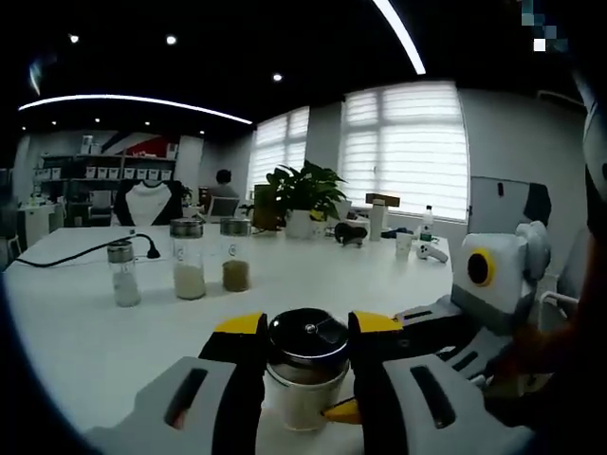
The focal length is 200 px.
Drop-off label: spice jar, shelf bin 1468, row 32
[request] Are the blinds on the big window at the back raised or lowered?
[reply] Lowered
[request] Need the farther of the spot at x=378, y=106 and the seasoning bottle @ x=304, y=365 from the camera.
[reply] The spot at x=378, y=106
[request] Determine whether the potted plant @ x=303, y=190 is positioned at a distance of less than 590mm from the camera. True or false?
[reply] False
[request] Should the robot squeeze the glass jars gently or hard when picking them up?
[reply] Gently
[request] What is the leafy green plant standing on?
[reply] The white table
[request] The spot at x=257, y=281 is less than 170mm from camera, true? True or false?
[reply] False
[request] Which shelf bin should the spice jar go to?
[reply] The spice jar should go to shelf bin 1468.
